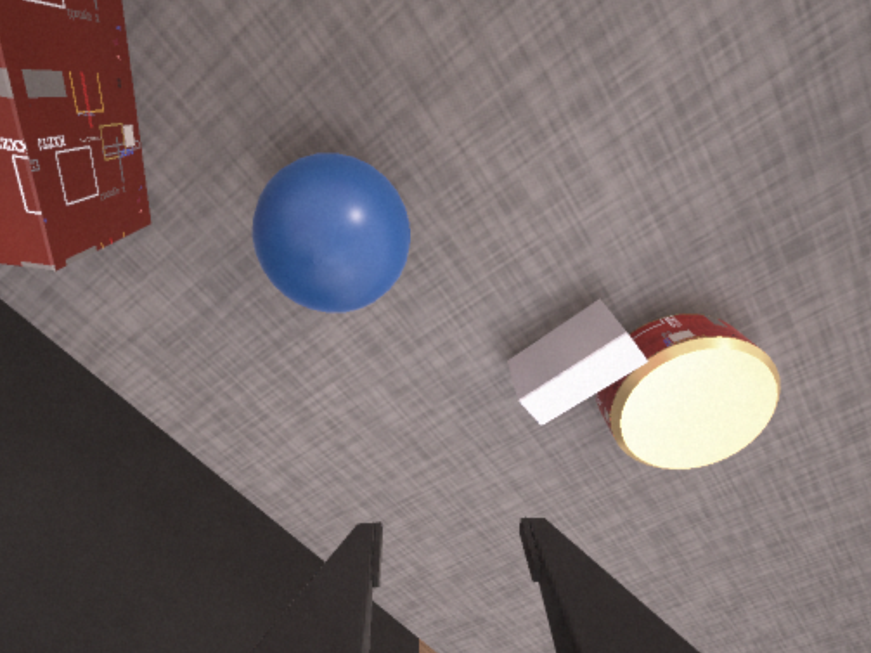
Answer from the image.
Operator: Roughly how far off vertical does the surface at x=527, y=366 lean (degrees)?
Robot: 0°
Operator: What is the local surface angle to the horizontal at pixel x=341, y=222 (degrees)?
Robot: 30°
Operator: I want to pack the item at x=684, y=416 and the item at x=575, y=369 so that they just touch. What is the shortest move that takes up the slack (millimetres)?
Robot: 6 mm
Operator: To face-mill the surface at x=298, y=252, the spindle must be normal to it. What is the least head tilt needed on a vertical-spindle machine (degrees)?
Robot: 13°
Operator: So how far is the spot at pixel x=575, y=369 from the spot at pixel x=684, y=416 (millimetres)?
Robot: 70 mm
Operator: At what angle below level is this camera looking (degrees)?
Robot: 63°
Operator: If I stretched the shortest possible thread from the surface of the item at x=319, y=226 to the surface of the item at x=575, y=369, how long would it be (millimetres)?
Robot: 86 mm
